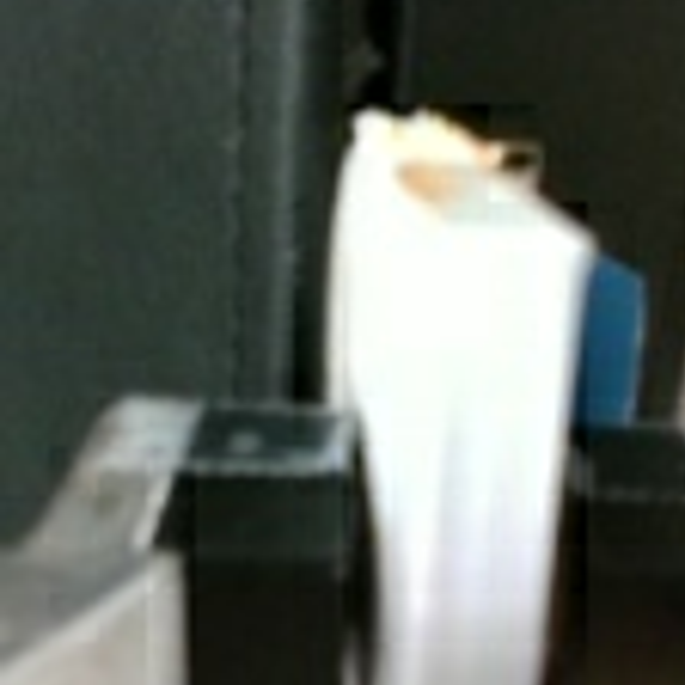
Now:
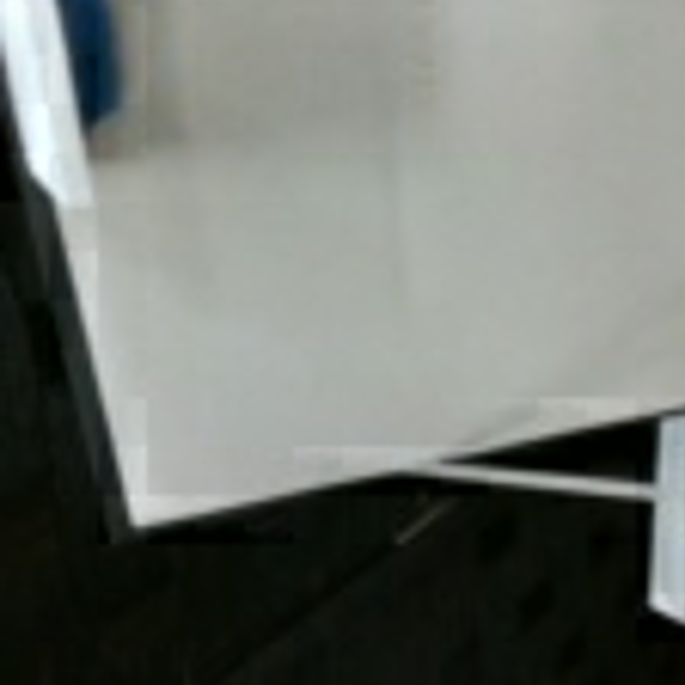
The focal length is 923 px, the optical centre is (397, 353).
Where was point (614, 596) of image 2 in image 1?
out of view
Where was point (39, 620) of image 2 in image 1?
out of view
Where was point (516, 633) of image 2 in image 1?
out of view
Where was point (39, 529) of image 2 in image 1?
out of view
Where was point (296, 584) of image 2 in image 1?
out of view
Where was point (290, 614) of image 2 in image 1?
out of view
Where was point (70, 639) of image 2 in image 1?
out of view
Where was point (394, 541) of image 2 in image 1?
out of view
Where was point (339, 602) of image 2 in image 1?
out of view
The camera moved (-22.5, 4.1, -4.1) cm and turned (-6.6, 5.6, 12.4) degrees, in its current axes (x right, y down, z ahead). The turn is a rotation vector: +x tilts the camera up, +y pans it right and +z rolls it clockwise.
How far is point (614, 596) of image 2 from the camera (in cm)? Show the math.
In image 1: out of view, so can't triangulate
Depth ≈ 65.4 cm
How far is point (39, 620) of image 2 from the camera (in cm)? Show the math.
In image 1: out of view, so can't triangulate
Depth ≈ 34.8 cm
